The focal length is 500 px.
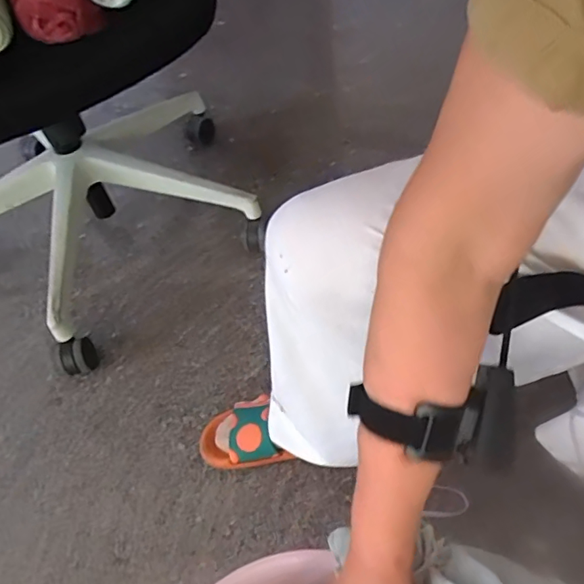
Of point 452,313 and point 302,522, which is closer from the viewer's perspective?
point 452,313

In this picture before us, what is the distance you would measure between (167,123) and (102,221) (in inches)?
10.50

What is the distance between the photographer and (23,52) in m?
0.607

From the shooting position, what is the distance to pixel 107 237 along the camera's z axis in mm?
1117

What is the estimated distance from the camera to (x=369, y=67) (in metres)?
1.410

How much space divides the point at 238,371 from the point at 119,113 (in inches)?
24.05

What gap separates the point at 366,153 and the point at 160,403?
0.783 m

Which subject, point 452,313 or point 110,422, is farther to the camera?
point 110,422

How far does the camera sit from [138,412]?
2.678ft

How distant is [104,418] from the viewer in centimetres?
81.7

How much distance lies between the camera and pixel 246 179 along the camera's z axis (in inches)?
47.72

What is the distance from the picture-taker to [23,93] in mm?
639

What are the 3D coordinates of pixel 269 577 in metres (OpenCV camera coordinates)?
(-0.026, 0.322, 0.542)

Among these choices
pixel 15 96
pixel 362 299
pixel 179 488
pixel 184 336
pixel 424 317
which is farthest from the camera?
pixel 184 336

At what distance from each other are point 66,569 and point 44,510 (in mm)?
99

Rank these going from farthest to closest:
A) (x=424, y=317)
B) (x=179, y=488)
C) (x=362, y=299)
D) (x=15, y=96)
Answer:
1. (x=179, y=488)
2. (x=15, y=96)
3. (x=362, y=299)
4. (x=424, y=317)

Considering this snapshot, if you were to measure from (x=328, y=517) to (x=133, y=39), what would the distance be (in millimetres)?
676

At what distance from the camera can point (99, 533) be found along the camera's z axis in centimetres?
70.2

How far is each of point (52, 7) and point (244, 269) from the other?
1.686ft

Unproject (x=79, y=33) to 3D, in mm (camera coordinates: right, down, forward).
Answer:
(-244, -297, 619)

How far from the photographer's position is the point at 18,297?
105.1cm

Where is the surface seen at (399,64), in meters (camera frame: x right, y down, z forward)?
(0.297, -0.619, 1.410)

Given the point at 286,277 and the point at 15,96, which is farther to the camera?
the point at 15,96
